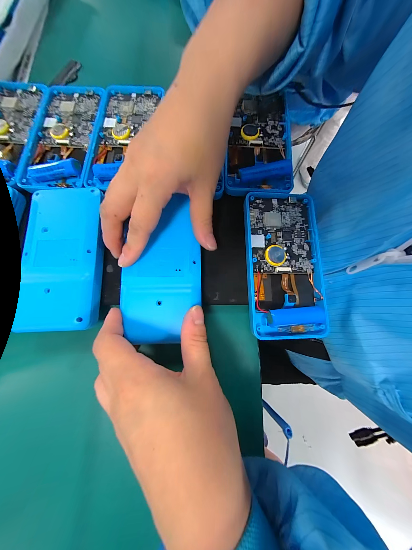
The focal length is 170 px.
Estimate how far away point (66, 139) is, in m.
0.186
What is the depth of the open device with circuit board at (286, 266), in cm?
17.0
